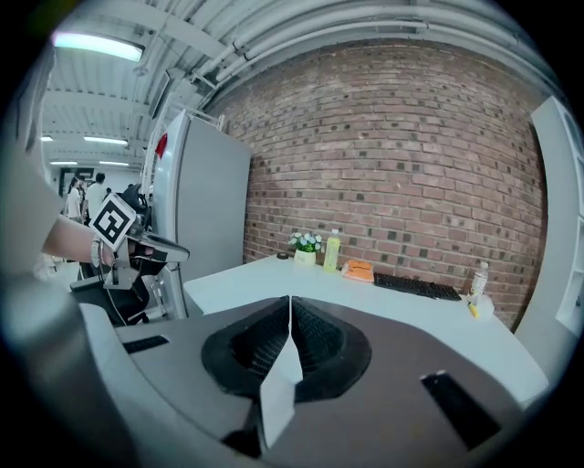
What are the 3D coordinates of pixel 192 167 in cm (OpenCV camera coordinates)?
(-52.9, -33.8, 59.9)

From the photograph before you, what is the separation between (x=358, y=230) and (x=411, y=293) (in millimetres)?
398

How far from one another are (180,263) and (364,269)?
0.95 meters

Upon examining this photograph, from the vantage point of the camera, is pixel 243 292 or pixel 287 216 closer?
pixel 243 292

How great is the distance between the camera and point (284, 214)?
90.7 cm

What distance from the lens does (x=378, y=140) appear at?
1.919 feet

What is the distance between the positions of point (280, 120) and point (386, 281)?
4.018ft

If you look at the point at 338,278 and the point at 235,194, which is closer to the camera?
the point at 338,278

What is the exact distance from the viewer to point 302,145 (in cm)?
80.1

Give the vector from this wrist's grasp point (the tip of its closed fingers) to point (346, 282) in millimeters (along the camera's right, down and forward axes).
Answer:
(245, 177, 472)

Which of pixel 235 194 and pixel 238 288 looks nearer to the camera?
pixel 238 288

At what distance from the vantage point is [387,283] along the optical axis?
0.54 m

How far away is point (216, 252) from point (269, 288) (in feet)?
1.75

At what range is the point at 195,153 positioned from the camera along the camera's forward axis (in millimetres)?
588

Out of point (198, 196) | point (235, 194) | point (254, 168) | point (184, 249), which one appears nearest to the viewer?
point (184, 249)

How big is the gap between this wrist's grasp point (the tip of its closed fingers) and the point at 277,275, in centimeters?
52.1

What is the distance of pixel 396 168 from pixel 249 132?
1141mm

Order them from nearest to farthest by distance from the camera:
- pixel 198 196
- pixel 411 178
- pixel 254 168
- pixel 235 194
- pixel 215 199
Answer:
pixel 411 178 < pixel 198 196 < pixel 215 199 < pixel 235 194 < pixel 254 168

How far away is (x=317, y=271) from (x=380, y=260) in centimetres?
33.4

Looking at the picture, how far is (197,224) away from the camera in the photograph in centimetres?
68.6

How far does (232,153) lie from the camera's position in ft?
2.59

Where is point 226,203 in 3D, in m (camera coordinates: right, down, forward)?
(-0.432, -0.184, 0.840)

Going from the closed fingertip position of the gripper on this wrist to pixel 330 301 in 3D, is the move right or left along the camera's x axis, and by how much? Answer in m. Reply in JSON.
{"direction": "right", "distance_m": 0.136}

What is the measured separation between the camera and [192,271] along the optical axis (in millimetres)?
683

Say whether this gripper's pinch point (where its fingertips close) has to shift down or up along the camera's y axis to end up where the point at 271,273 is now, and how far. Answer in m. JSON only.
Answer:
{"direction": "down", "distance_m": 0.139}

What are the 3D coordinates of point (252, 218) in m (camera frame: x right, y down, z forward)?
(-0.320, -0.108, 1.055)

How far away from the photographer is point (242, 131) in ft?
3.51
